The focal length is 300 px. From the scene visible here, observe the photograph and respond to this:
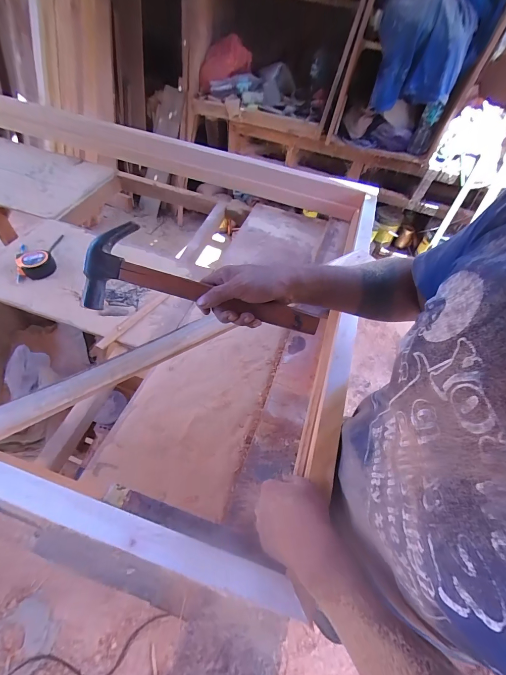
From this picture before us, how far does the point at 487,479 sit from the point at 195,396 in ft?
1.572

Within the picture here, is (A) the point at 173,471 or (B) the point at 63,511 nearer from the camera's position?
(B) the point at 63,511

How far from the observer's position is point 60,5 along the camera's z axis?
144.9cm

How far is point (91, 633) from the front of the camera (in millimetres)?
954

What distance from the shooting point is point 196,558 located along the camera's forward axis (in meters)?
0.354

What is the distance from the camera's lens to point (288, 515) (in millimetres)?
334

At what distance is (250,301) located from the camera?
0.395 meters

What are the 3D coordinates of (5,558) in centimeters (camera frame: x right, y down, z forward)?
(-82.4, 73.3, 100.9)

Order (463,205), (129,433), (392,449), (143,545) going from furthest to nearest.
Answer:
1. (463,205)
2. (129,433)
3. (143,545)
4. (392,449)

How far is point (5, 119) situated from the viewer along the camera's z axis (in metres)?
1.116

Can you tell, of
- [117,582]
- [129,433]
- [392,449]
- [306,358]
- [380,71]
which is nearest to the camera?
[392,449]

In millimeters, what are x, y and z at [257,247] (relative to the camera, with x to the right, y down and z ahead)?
(14, -272, 917)

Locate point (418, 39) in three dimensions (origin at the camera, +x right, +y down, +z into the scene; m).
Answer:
(0.696, -1.256, 1.278)

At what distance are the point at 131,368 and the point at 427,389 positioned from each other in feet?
1.301

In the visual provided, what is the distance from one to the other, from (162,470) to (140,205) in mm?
2286

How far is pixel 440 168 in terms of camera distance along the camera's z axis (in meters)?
1.642

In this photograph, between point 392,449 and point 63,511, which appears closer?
point 392,449

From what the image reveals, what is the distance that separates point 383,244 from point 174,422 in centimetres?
195.8

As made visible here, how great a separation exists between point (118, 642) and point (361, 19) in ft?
8.830

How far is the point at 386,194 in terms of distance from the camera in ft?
6.056

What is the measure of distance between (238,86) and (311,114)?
0.458 m

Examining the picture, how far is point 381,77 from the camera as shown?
149.1 cm
